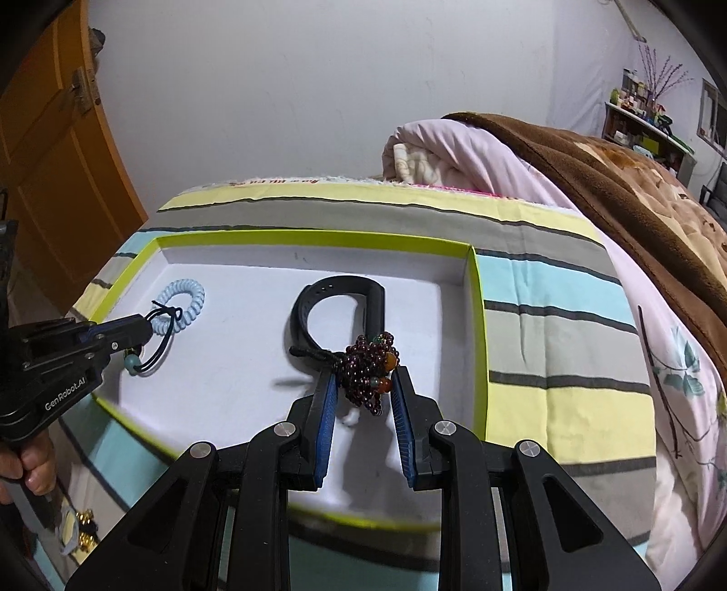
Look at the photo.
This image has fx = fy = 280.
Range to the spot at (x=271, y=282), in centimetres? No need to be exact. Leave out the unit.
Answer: 20
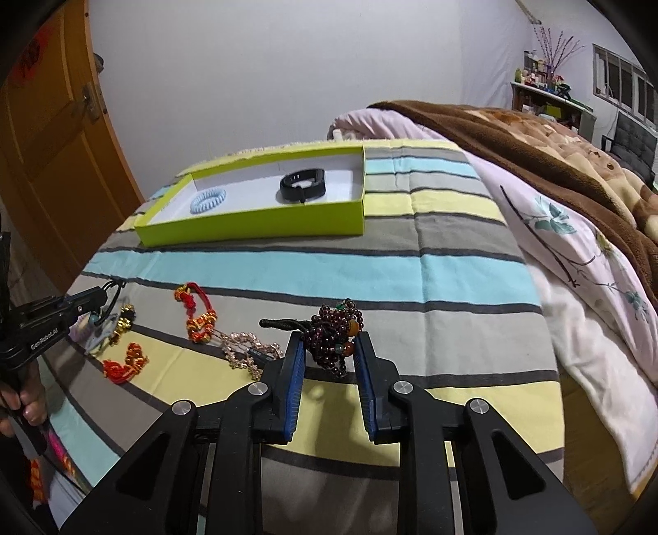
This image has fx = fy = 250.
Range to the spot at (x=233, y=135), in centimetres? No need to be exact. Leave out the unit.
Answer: 111
